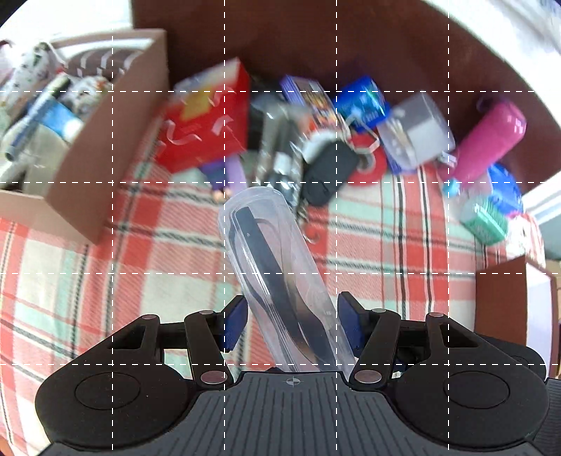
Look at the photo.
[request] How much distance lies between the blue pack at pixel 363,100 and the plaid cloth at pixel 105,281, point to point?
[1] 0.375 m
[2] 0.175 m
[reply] 1
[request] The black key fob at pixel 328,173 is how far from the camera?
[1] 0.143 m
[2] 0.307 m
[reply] 2
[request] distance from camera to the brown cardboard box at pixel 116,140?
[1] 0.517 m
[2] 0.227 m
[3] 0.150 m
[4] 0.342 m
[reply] 2
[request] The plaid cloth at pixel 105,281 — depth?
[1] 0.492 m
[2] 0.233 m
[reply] 2
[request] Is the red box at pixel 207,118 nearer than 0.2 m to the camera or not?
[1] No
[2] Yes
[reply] 1
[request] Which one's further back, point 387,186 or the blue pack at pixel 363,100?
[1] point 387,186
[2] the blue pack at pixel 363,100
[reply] 1
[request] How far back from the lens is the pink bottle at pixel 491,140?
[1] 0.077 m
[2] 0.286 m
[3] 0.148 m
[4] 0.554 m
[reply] 2
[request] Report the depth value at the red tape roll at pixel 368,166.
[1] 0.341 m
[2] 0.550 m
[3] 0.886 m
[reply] 1
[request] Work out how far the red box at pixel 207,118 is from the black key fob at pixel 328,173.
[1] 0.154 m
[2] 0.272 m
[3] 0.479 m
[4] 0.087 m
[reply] 1
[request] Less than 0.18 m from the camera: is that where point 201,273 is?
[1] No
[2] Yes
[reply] 1
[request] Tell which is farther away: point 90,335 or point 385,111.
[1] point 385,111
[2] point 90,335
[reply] 1
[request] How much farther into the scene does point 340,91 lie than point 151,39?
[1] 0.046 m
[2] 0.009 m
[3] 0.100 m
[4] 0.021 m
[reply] 3
